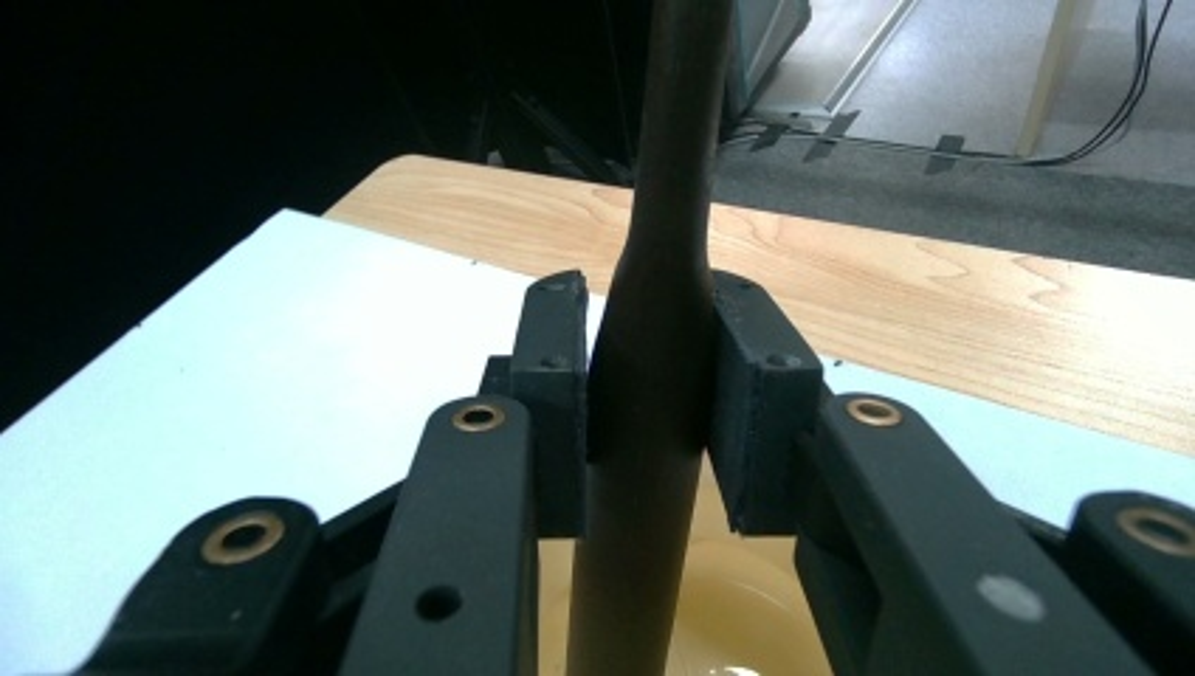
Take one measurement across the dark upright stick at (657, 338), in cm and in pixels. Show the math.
True size ≈ 1.6 cm
Edge pixels: (602, 333), (715, 344)
Size in the image = √((715 - 602)² + (344 - 333)²) = 114 px
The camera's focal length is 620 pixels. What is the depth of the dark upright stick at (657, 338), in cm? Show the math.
Depth = focal length × true size / size in the image = 620 × 1.6 / 114 = 8.7 cm
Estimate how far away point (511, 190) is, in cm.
42.1
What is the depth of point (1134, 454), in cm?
18.9
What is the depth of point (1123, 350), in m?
0.235
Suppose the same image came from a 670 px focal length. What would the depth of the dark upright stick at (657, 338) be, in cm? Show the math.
Depth = focal length × true size / size in the image = 670 × 1.6 / 114 = 9.4 cm
